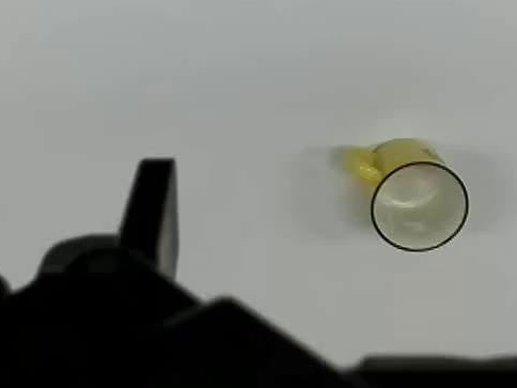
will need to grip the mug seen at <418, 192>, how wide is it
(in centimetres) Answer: about 9.8 centimetres
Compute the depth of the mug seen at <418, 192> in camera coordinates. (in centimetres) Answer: about 83.9 centimetres
